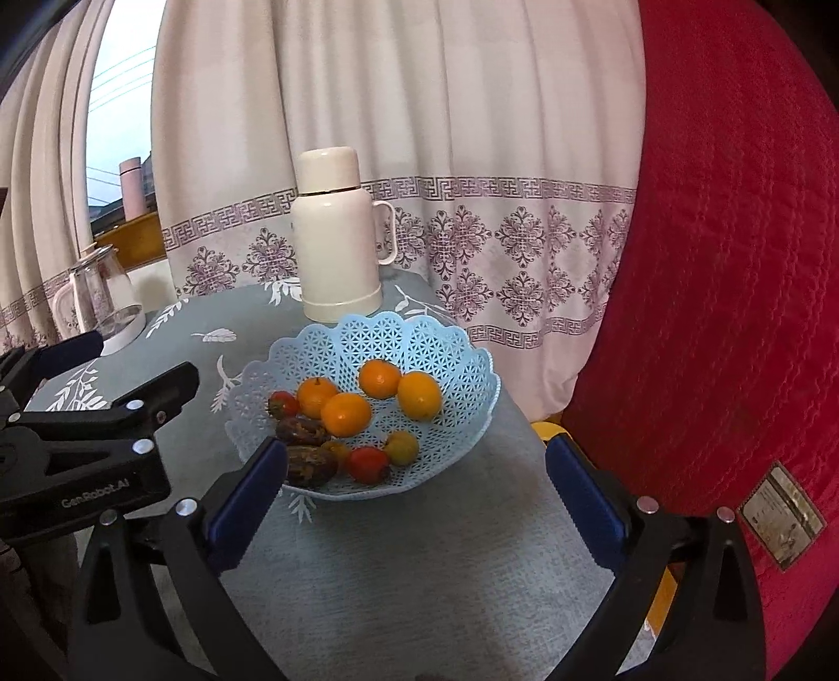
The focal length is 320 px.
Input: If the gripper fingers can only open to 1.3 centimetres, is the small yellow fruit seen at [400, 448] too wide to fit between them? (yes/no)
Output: Yes
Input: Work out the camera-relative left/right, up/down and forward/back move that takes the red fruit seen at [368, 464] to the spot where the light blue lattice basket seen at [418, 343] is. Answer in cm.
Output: 3.4 right, 8.1 up and 12.0 forward
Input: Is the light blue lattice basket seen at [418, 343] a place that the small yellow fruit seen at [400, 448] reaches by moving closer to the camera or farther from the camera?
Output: farther
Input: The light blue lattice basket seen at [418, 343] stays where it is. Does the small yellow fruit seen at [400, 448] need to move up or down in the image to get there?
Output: up
